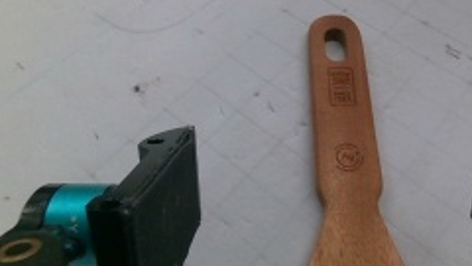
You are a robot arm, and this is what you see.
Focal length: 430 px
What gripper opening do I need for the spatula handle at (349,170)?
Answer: Maybe 0.9 inches.
